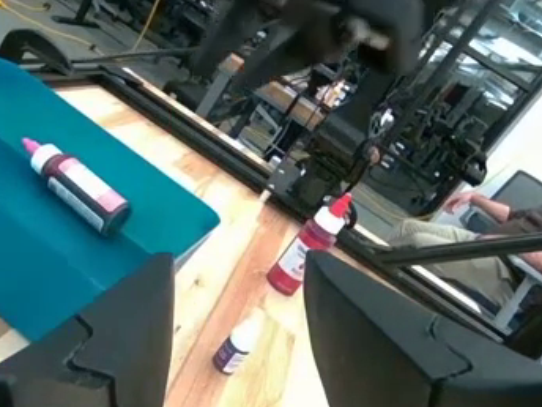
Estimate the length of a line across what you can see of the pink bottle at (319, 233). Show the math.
Physical size ≈ 12.3 cm
Endpoints: (275, 288), (350, 197)
Size in pixels = √((350 − 275)² + (288 − 197)²) = 118 px
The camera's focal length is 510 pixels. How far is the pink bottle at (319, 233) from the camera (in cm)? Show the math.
Depth = focal length × physical size ÷ size in pixels = 510 × 12.3 ÷ 118 = 53.2 cm
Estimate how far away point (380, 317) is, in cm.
7.3
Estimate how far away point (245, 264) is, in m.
0.545
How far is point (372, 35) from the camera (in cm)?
31.3
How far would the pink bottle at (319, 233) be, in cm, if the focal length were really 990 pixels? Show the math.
Depth = focal length × physical size ÷ size in pixels = 990 × 12.3 ÷ 118 = 103.2 cm
